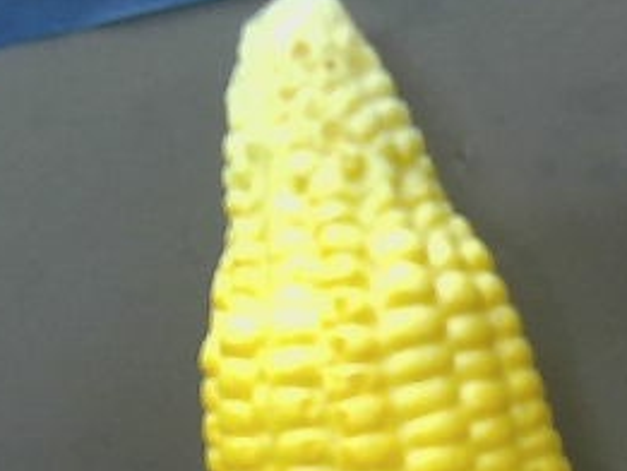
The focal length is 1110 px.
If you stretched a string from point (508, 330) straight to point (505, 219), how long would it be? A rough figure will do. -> The distance is about 1 in.
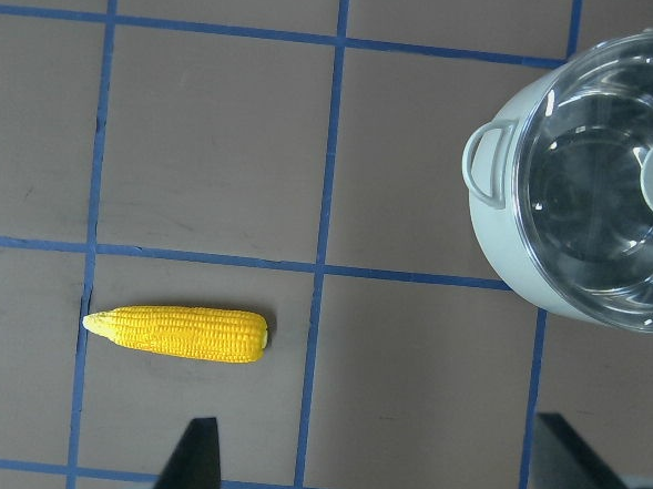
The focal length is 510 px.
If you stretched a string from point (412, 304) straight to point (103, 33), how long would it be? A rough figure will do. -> The distance is about 17 in.
